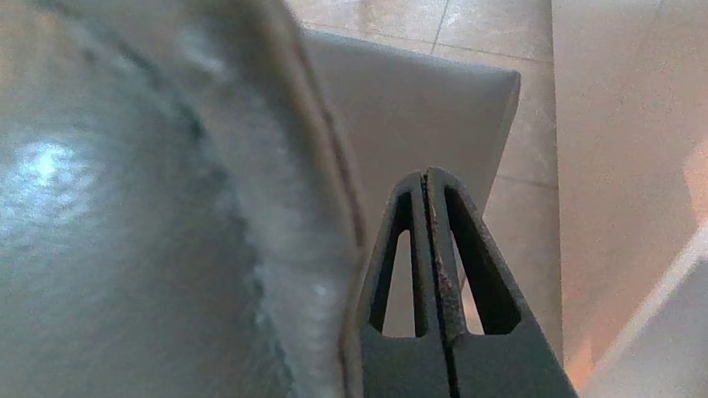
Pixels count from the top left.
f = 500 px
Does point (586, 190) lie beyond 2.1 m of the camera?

No

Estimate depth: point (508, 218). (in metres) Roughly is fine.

Approx. 1.10 m

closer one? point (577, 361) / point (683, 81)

Point (683, 81)

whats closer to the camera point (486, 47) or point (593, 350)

Point (593, 350)

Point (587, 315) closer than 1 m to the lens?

Yes

